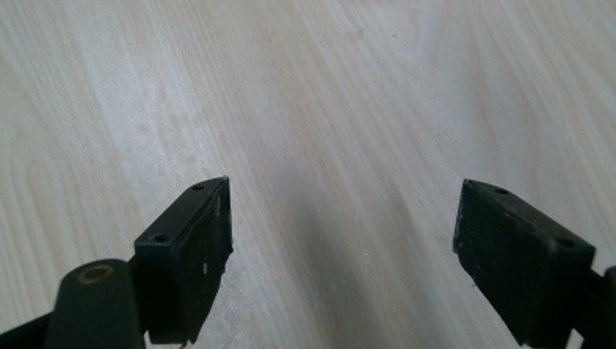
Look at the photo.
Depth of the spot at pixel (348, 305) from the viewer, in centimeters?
13.0 centimeters.
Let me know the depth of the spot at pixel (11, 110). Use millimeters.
145 millimeters.
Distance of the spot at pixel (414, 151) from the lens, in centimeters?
13.4 centimeters.
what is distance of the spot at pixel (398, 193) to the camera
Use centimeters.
13.3 centimeters.
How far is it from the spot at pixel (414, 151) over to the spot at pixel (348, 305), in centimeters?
6.5 centimeters.
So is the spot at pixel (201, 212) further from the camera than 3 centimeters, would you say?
Yes.
